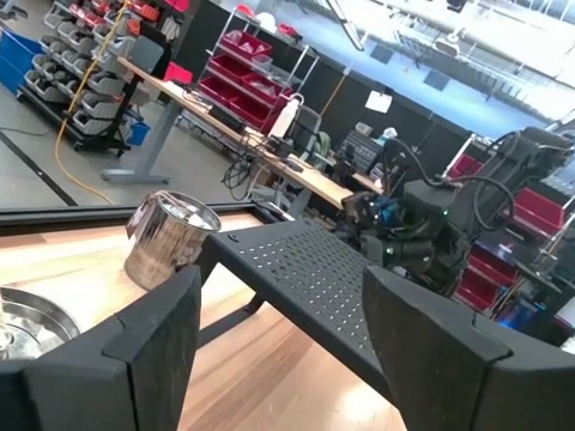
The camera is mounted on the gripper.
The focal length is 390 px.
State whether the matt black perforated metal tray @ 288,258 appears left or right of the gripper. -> Right
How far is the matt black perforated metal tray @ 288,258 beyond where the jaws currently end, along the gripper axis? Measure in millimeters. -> ~176 mm
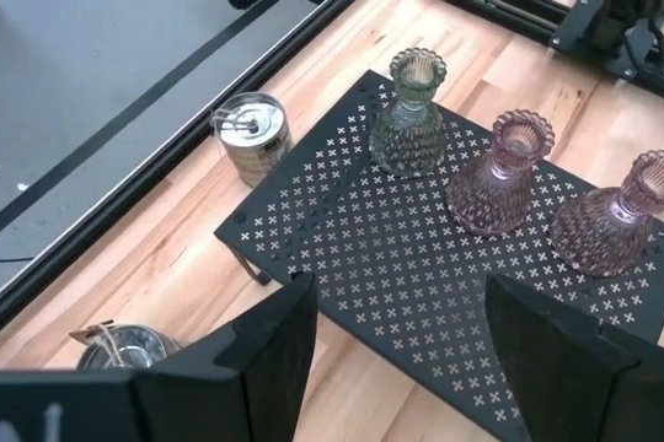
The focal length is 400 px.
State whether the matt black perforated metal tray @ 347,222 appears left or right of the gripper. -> Left
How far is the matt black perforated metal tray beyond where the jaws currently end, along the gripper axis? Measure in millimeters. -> ~206 mm
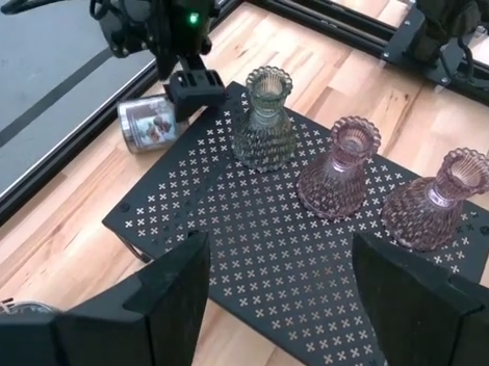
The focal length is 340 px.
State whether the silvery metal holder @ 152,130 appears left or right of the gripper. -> Left
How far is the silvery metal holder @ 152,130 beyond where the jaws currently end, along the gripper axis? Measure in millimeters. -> ~335 mm
